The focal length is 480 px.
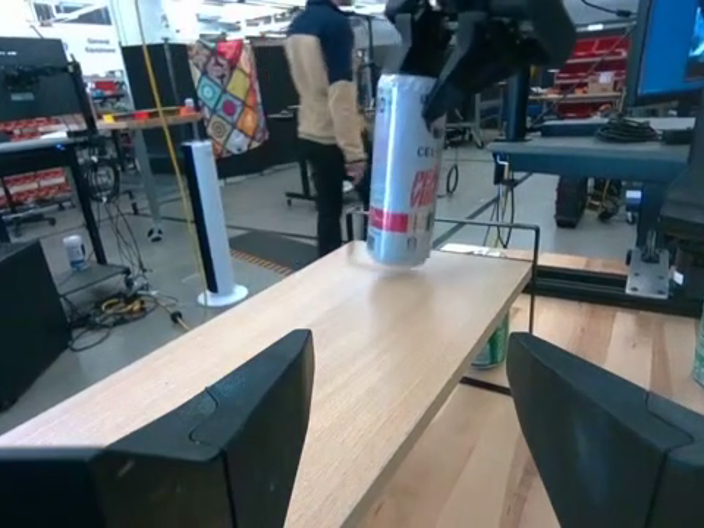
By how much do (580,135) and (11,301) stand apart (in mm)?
2331

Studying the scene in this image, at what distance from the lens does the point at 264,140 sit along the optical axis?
581.6cm

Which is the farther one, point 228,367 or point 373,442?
point 228,367

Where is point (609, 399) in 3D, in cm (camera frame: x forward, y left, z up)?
(7.0, -3.9, -2.0)

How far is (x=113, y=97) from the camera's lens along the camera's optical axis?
16.536ft

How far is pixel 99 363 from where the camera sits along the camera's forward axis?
2309mm

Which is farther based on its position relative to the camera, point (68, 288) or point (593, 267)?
point (68, 288)

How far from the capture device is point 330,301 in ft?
1.27

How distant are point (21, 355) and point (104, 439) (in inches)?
91.64

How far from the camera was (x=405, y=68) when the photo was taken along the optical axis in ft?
1.30

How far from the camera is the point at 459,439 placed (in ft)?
1.42

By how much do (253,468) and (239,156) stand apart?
236.87 inches

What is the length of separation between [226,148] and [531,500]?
5.74 meters

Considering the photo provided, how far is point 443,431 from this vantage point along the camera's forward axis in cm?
44.2

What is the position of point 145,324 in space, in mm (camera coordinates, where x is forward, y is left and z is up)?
(2642, 1131, -335)

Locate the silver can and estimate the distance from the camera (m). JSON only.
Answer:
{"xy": [402, 170], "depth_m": 0.372}

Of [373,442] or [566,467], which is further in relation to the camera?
[373,442]

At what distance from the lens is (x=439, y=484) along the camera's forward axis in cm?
38.5
